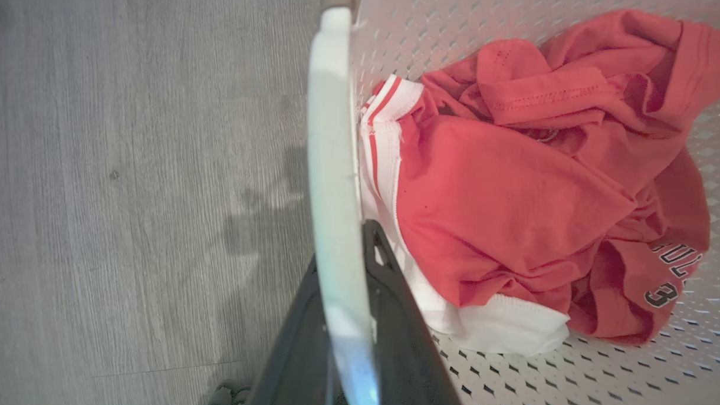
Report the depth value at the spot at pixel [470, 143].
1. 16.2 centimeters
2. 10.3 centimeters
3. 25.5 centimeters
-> 1.
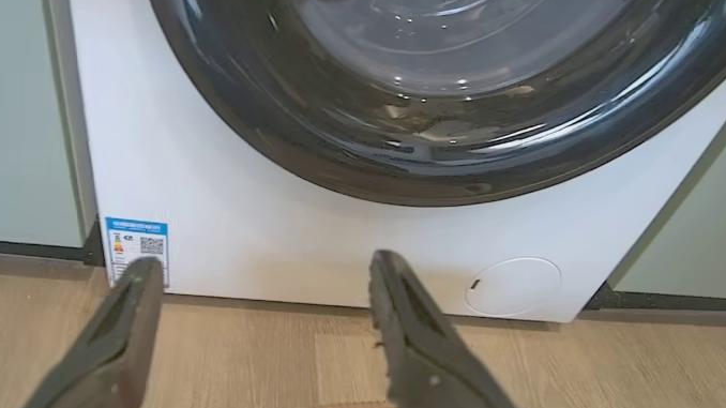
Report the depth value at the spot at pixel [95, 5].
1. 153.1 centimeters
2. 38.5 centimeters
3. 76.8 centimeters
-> 2.
